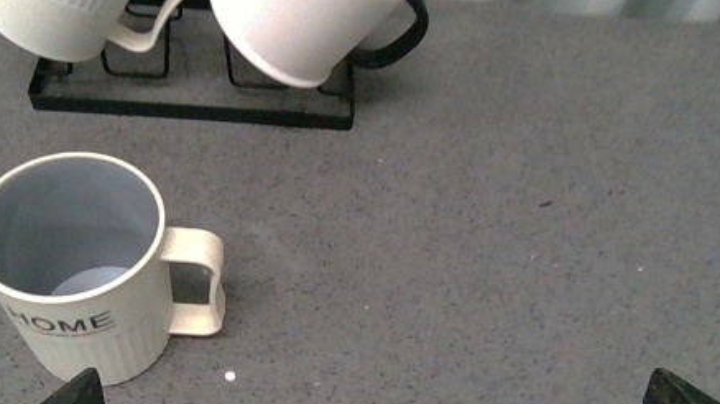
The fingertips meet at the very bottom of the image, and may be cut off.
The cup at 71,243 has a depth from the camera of 14 inches.
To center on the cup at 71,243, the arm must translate left.
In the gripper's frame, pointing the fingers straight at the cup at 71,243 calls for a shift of 5 inches to the left and 4 inches down.
